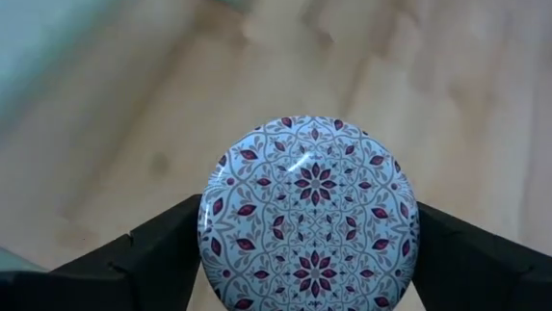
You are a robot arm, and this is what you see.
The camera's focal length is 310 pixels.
Relative to the camera, the point at 311,199 sits at a depth of 8cm.
Behind the squat round holder at 309,214, at a greater camera distance, sits the point at 92,17, by 21cm.
The point at 121,219 and the squat round holder at 309,214 are 19cm apart.
The z-distance from the camera to the point at 153,185 is 24cm.
Along the camera's viewing axis, the point at 121,219 is 23cm out.
Measured from the camera, the farther of the point at 170,224 and the point at 512,50 is the point at 512,50.
Measured from the camera, the point at 503,164 is 30cm away.
